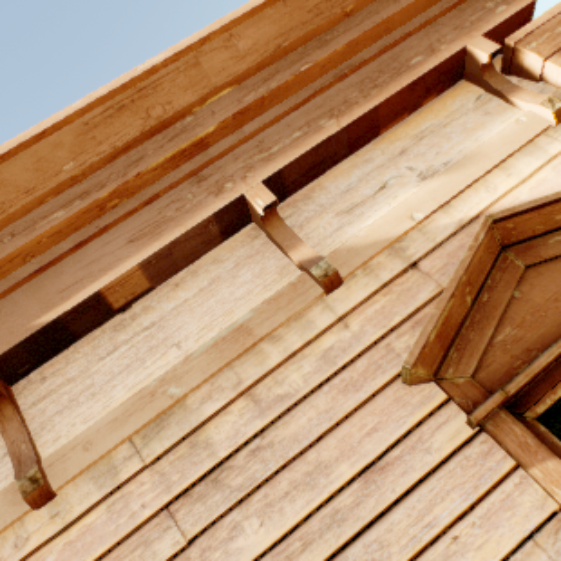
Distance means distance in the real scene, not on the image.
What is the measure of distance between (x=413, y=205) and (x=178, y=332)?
1.20 meters

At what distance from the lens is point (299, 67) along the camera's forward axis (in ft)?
9.14

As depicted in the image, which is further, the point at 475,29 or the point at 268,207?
the point at 475,29

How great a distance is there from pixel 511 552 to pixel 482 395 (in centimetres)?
49

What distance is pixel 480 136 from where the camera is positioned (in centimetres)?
286

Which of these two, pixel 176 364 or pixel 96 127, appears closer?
pixel 176 364

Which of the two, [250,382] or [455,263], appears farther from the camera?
[455,263]

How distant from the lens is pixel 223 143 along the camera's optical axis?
8.95 feet

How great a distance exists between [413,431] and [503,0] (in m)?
2.32

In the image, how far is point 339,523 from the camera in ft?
6.69

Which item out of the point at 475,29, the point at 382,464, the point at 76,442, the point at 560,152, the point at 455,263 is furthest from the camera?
the point at 475,29

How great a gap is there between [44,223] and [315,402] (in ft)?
4.55

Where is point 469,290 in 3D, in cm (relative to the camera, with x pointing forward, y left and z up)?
(235, -73, -3)

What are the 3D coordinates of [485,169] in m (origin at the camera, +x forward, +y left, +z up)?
(2.71, -0.94, 0.53)

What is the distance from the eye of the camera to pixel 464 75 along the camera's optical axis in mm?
3070

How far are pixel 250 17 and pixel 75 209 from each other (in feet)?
4.22

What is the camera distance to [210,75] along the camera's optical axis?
2.71m

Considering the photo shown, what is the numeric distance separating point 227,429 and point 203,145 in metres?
1.30

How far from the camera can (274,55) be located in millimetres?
2800

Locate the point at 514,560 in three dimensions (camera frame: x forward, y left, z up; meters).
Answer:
(1.92, -0.71, -0.84)

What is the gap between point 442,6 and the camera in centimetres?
305

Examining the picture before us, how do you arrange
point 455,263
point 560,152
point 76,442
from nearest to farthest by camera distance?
point 76,442 → point 455,263 → point 560,152

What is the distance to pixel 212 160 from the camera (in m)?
2.70
